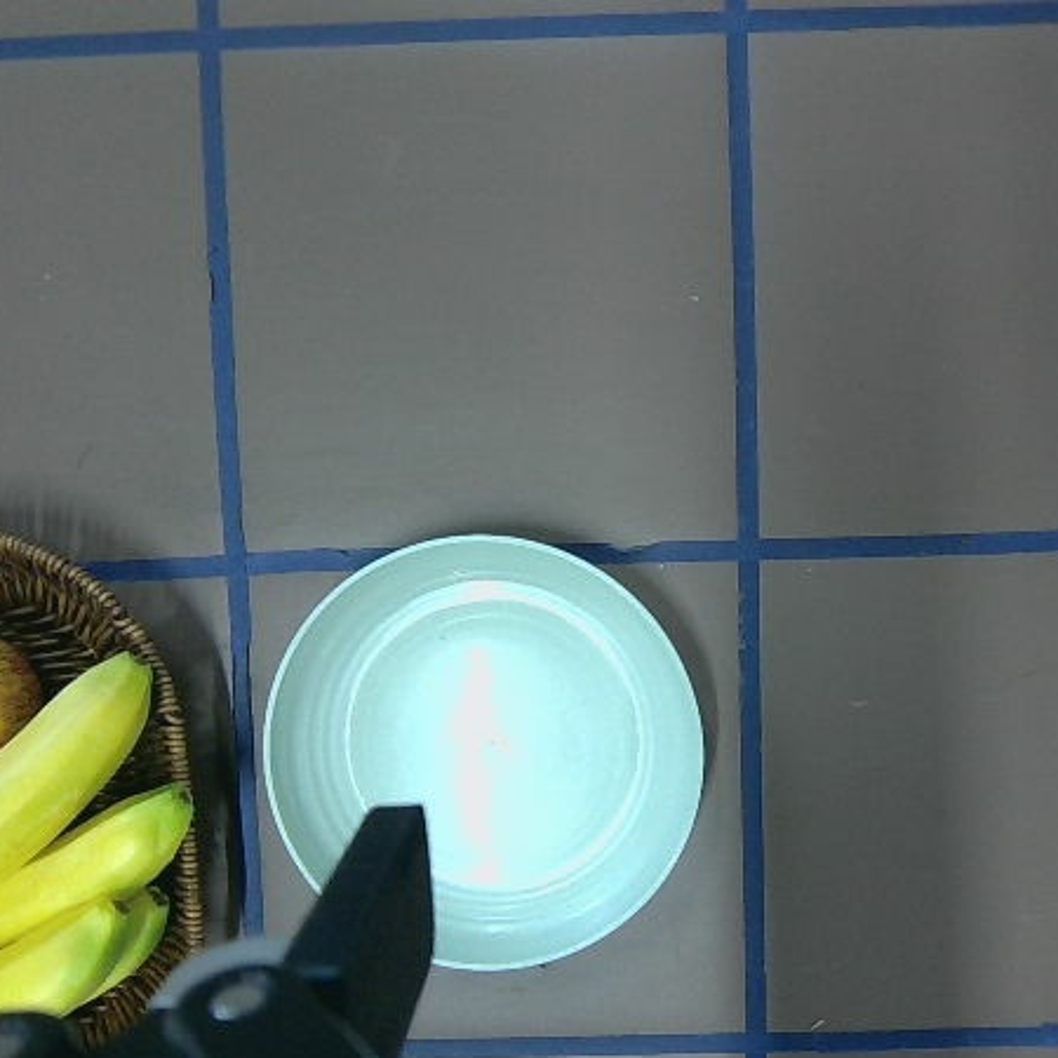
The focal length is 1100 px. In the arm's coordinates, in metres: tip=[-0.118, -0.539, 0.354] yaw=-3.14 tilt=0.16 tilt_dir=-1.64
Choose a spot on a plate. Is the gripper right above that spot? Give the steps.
Plate: pixel (480, 680)
Spot straight below the gripper: (714, 605)
Offset right in the picture ~ -0.109 m
Offset up in the picture ~ -0.033 m
Picture right, in the arm's axes = (cos(yaw), sin(yaw)) = (cos(-3.14), sin(-3.14)) = (-1.000, -0.002)
Picture up, in the arm's axes = (-sin(yaw), cos(yaw)) = (0.002, -1.000)
Move = offset right * picture right + offset up * picture up = -0.109 * (-1.000, -0.002) + (-0.033) * (0.002, -1.000) = (0.109, 0.033) m
Goal = tip + move = (-0.118, -0.539) + (0.109, 0.033) = (-0.009, -0.506) m
Distance to move = sqrt(0.109**2 + 0.033**2) = 0.114 m
Lined up (within 0.02 m)? 0.114 >= 0.02, so no
